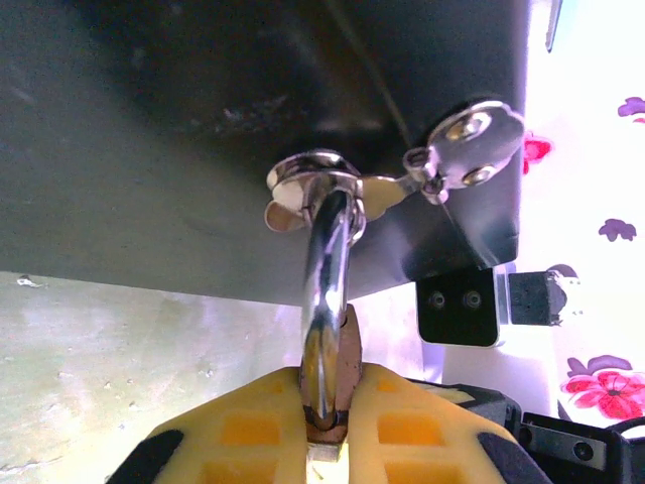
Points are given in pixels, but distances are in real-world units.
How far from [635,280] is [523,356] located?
48.1 centimetres

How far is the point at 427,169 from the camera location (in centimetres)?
6.1

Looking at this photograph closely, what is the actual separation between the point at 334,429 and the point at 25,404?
0.086 metres

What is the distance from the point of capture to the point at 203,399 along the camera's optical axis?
0.534 ft

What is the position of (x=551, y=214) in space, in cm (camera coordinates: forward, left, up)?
(56.6, -33.0, 3.9)

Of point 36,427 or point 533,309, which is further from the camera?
point 533,309

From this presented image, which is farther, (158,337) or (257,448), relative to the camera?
(158,337)

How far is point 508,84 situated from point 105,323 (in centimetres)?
12.9

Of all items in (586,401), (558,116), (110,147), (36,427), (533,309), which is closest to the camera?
(110,147)

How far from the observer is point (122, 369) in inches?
5.14

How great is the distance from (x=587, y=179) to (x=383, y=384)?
1.979 ft

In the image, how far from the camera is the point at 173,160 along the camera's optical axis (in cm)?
5.8

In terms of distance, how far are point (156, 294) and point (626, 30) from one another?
0.696 metres

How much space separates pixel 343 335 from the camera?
86 mm

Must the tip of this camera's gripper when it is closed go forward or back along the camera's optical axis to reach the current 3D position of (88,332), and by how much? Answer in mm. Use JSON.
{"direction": "forward", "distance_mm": 26}

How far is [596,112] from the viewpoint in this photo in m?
0.552

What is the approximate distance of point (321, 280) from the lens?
0.205 feet

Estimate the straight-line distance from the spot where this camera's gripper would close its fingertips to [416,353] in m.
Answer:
0.463

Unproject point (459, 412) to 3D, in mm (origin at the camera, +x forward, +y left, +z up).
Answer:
(69, -24, -30)

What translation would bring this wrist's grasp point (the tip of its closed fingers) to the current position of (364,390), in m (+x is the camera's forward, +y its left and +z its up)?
(-0.017, -0.007, 0.000)

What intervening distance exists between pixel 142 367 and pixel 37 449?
0.037m

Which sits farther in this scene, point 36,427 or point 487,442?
point 36,427

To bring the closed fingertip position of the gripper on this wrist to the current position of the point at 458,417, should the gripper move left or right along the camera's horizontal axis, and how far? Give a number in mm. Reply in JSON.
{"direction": "right", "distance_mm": 22}

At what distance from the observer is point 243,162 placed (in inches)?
2.36

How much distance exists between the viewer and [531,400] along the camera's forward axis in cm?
16.7

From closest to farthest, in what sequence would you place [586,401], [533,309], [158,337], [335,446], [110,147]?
[110,147]
[335,446]
[158,337]
[533,309]
[586,401]

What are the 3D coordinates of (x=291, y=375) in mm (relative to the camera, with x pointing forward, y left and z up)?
(85, 7, -29)
